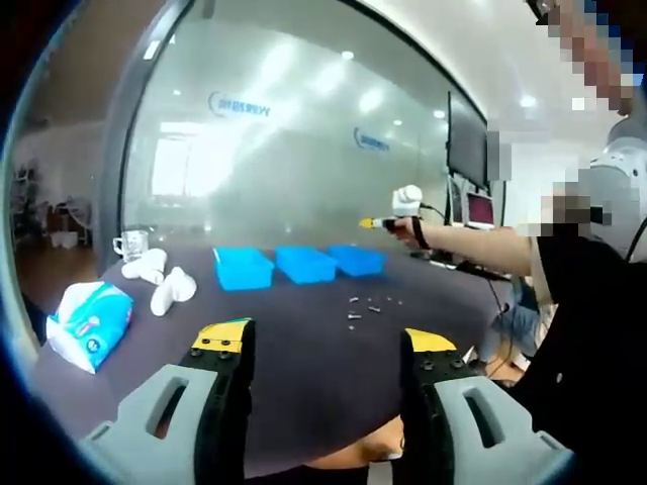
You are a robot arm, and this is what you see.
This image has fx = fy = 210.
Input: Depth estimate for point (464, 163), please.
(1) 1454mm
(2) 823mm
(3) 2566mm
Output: 2
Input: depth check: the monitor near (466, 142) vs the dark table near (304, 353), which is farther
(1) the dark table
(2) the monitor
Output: 2
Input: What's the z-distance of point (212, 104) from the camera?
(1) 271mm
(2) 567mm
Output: 2
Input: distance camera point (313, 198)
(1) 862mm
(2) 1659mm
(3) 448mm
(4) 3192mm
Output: 1
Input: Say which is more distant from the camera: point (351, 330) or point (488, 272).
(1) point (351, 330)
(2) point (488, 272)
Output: 2
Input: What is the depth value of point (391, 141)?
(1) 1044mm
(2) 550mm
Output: 1
